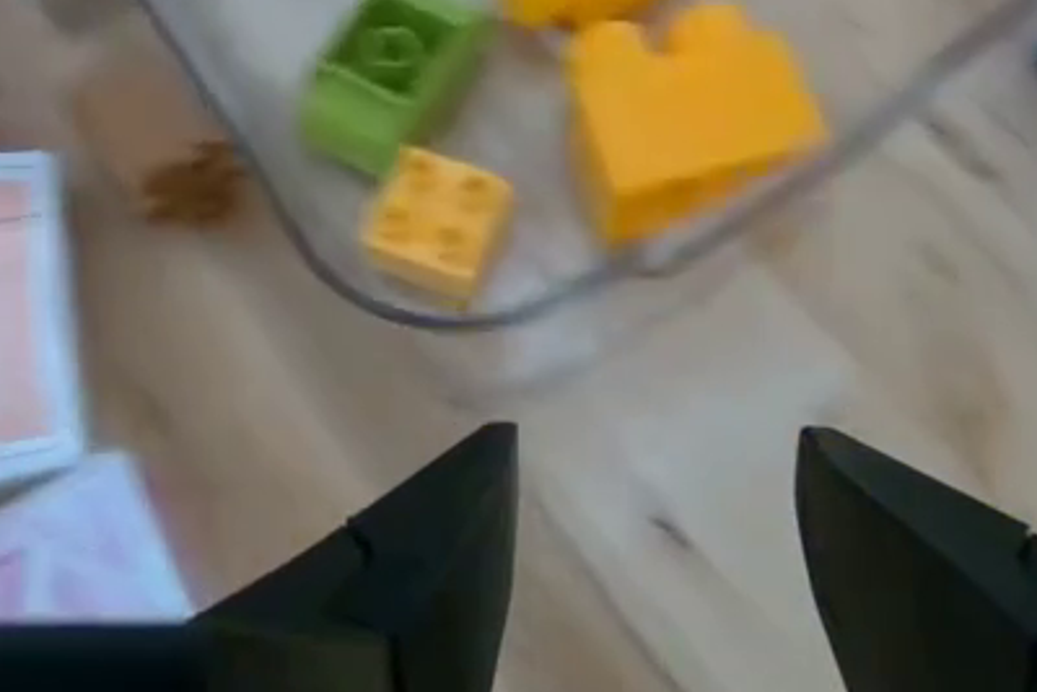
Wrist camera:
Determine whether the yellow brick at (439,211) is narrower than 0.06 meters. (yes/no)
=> Yes
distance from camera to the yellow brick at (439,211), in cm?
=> 23.2 centimeters
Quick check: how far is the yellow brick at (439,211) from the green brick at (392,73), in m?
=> 0.045 meters
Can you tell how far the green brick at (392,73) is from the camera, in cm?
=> 24.2 centimeters
